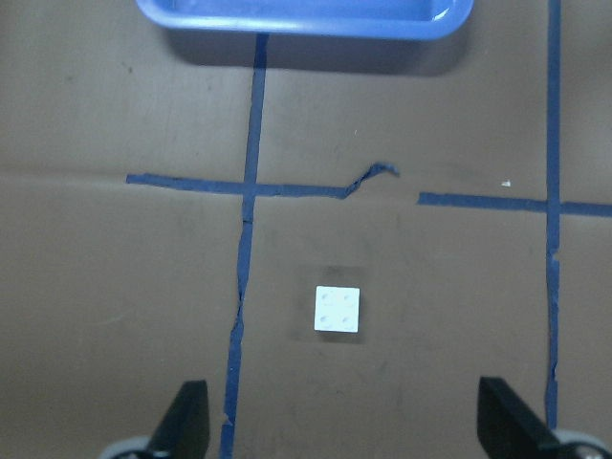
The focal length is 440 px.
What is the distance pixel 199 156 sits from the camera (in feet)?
1.190

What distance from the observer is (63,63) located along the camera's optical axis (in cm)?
37.7

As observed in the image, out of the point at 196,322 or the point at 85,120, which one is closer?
the point at 196,322

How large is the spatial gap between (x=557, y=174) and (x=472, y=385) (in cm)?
17.8

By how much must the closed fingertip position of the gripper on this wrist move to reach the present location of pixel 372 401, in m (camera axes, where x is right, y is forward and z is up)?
(0.035, 0.176, -0.072)

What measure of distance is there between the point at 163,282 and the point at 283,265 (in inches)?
3.79

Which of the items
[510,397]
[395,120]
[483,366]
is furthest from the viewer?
[395,120]

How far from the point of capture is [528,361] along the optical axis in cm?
33.4

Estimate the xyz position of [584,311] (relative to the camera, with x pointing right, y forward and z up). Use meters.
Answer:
(0.209, 0.337, -0.065)

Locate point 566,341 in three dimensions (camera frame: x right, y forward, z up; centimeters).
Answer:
(19.4, 33.5, -8.8)

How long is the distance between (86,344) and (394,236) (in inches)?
10.15

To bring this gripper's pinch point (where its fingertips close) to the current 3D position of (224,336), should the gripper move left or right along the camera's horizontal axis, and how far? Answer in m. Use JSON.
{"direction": "left", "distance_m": 0.079}

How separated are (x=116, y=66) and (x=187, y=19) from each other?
8.1cm

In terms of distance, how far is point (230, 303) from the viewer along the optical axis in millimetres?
348

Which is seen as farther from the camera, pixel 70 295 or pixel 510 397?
pixel 70 295

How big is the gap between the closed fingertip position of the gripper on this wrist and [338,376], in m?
0.187

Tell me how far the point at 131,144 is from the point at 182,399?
0.286 m

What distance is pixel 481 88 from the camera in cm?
36.0

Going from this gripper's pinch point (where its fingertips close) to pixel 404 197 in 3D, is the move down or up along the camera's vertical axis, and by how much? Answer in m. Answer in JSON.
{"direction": "up", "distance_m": 0.083}

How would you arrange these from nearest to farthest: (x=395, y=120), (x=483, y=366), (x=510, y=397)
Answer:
(x=510, y=397), (x=483, y=366), (x=395, y=120)

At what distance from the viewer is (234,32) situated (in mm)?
372

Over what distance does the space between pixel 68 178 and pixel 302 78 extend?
0.691 ft

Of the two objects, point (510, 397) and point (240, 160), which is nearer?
point (510, 397)

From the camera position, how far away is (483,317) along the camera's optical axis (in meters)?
0.340

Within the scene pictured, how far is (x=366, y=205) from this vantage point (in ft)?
1.159

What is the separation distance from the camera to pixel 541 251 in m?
0.344

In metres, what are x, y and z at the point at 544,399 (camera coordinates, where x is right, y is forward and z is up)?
(0.175, 0.331, -0.130)
